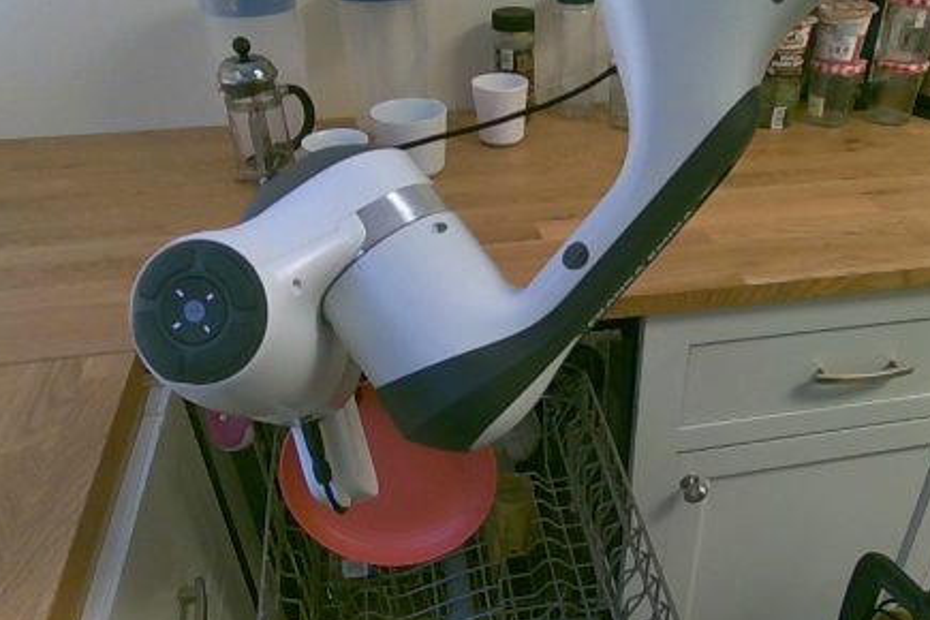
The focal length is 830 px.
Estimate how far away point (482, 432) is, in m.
0.444
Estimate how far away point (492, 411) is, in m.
0.433
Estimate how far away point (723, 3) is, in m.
0.366
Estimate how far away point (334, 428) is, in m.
0.565
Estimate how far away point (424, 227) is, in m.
0.439
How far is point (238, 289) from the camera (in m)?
0.390
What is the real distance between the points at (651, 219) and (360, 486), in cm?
30.2
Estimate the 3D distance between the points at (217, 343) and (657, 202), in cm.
22.1
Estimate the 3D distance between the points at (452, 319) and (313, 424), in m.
0.172
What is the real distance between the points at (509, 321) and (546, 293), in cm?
2.4
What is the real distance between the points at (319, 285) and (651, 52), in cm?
19.8
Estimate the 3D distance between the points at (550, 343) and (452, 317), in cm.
5.3
